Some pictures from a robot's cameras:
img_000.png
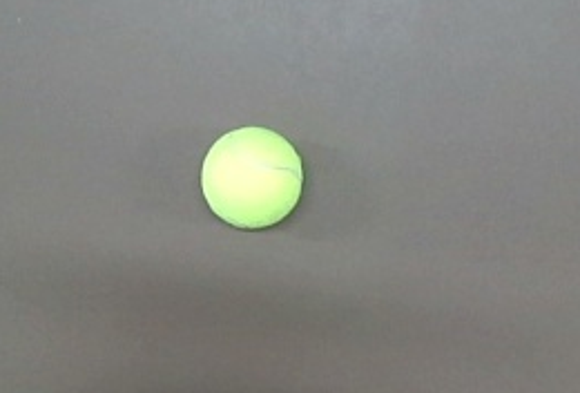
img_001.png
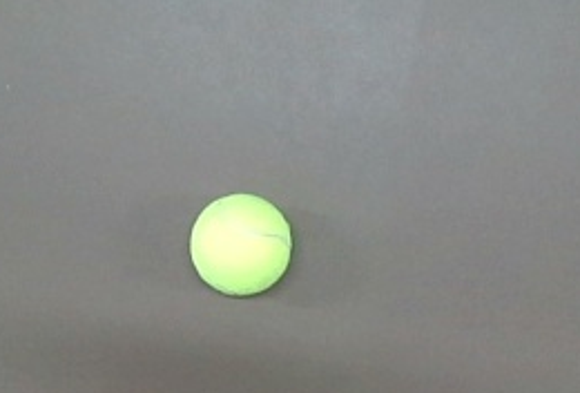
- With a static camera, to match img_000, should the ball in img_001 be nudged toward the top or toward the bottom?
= toward the top
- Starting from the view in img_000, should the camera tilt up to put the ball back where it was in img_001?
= yes
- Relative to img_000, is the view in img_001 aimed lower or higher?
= higher
